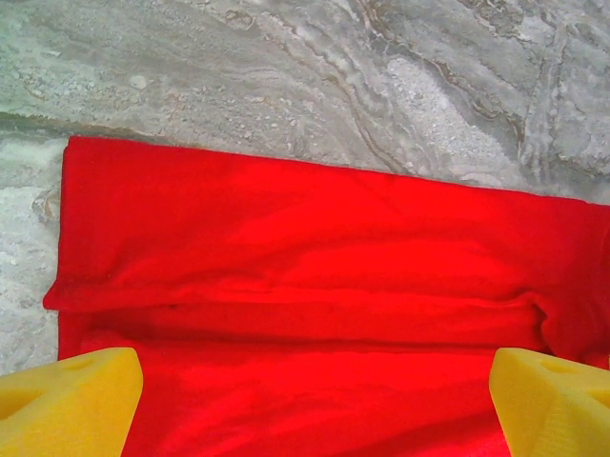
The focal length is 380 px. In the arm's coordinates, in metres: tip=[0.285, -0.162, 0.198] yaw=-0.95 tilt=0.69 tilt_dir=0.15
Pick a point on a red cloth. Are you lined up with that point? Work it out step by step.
Red cloth: pixel (310, 309)
Going straight down, the gripper lands at: (224, 317)
Offset right in the image ≈ 0.064 m
Offset up in the image ≈ 0.005 m
Image right, in the arm's axes = (cos(yaw), sin(yaw)) = (cos(-0.95), sin(-0.95)) = (0.582, -0.813)
Image up, in the arm's axes = (-sin(yaw), cos(yaw)) = (0.813, 0.582)
Move = offset right · image right + offset up · image up = 0.064 · (0.582, -0.813) + 0.005 · (0.813, 0.582) = (0.041, -0.049) m
Target = tip + move = (0.285, -0.162) + (0.041, -0.049) = (0.326, -0.211) m
Distance to move = √(0.041² + (-0.049)²) = 0.064 m
Lined up (within 0.02 m)? 0.064 ≥ 0.02, so no
